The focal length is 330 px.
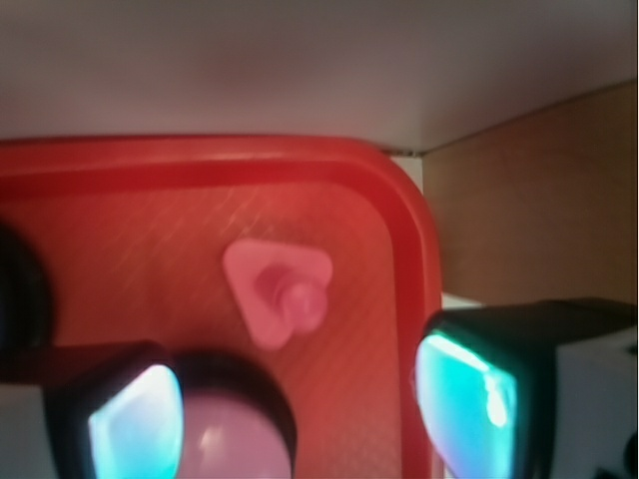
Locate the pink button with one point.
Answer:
(234, 440)

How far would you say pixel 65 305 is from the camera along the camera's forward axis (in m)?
0.129

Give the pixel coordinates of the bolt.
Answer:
[281, 288]

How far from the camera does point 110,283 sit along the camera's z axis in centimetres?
13.3

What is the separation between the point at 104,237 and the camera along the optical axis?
0.433ft

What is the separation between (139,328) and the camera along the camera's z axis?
0.135 metres
